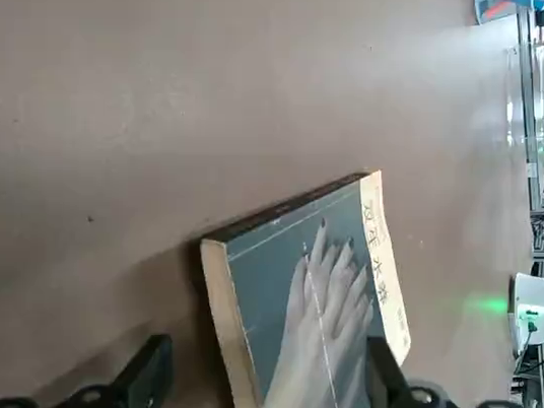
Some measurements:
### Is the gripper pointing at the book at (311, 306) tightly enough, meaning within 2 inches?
yes

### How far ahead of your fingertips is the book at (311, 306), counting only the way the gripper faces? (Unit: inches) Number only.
2.4

